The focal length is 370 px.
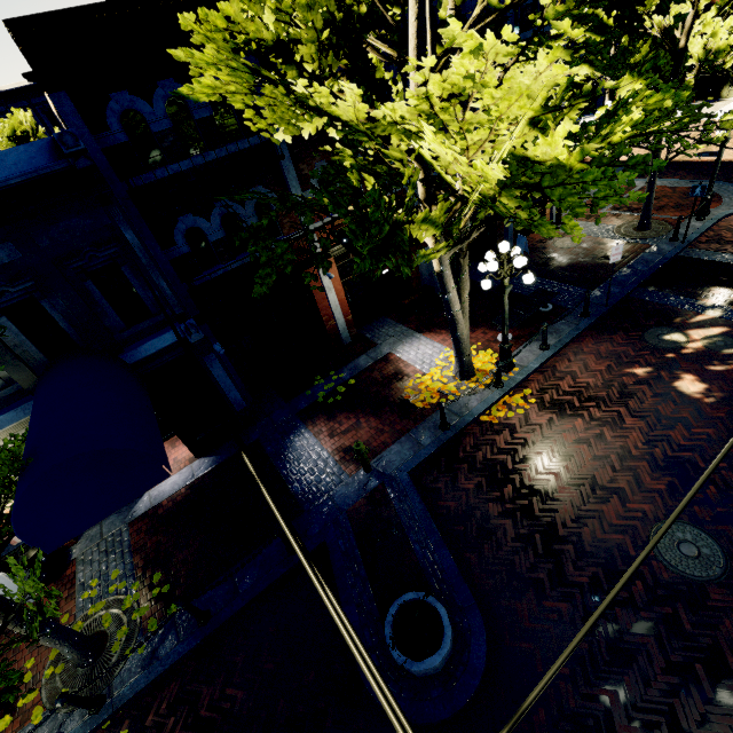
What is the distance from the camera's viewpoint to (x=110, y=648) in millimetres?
7098

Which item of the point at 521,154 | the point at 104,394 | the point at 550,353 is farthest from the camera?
the point at 550,353

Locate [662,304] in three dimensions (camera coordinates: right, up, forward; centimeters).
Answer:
(891, 188, 1103)

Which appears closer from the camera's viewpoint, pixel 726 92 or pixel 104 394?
pixel 104 394

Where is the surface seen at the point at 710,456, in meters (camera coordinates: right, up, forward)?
(6.84, -1.79, 7.29)

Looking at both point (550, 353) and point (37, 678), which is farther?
point (550, 353)

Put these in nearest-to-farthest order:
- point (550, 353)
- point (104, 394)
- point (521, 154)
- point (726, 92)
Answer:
point (521, 154) → point (104, 394) → point (550, 353) → point (726, 92)

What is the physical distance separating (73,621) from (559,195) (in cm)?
1213

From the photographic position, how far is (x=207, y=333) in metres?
10.3

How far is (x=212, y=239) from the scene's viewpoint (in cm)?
958

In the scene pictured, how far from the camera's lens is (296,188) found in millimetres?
10125

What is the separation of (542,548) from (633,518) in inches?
70.2

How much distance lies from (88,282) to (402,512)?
8203mm

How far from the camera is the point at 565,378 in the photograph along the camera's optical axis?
9.73 metres

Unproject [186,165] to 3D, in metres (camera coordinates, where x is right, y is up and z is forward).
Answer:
(-4.22, 4.70, 8.57)

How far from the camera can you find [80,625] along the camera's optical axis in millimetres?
7582

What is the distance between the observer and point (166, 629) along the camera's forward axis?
7133mm

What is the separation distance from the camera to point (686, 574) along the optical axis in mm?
5941

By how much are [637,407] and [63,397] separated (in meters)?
11.8

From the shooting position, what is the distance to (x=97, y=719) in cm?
625

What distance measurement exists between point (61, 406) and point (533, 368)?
414 inches

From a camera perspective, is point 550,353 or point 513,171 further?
point 550,353

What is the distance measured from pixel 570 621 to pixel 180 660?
6.86m
